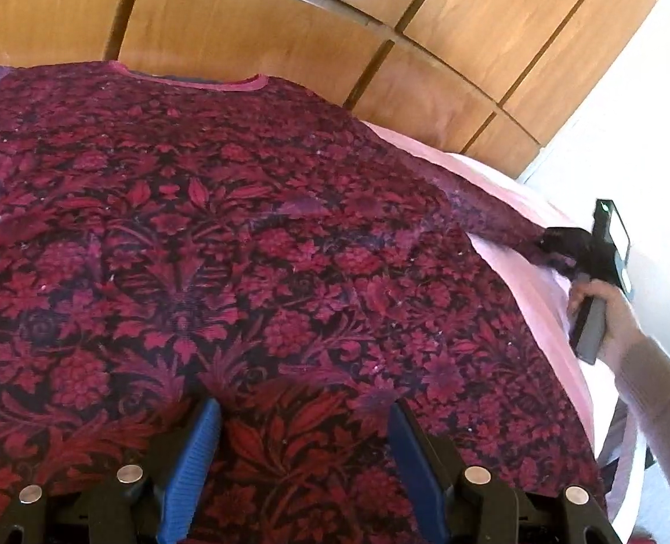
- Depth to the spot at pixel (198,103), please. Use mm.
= 234
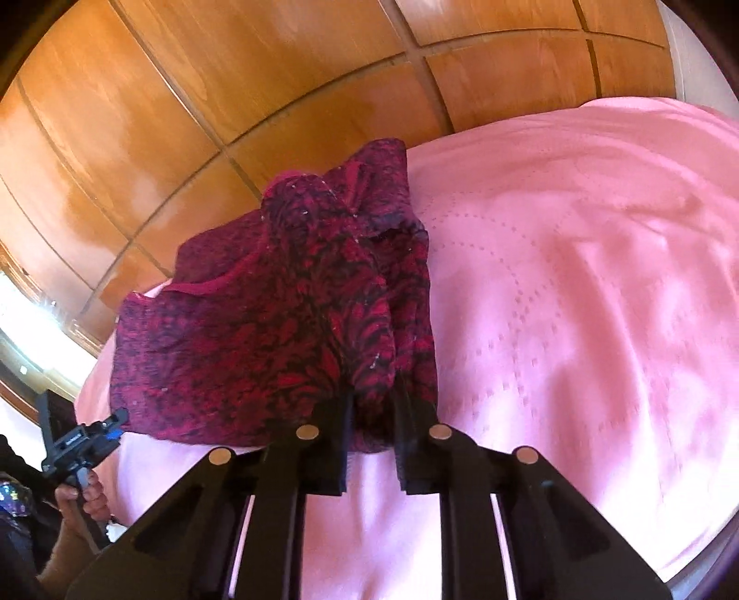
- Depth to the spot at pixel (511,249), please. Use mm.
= 190
